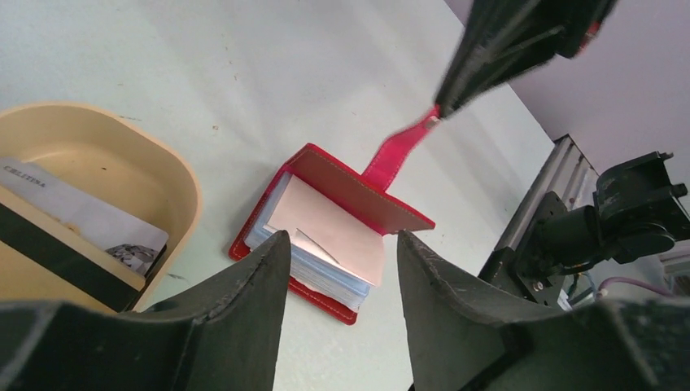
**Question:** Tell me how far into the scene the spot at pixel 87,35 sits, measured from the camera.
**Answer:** About 244 mm

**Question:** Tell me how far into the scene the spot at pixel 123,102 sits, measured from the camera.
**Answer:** About 239 mm

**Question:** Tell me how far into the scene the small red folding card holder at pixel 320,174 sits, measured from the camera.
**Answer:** About 240 mm

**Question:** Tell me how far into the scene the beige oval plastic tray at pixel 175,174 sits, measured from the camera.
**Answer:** About 206 mm

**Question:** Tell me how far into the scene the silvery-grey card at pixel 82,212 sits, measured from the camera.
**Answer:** About 177 mm

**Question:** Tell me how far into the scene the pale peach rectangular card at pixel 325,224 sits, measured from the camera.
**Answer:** About 252 mm

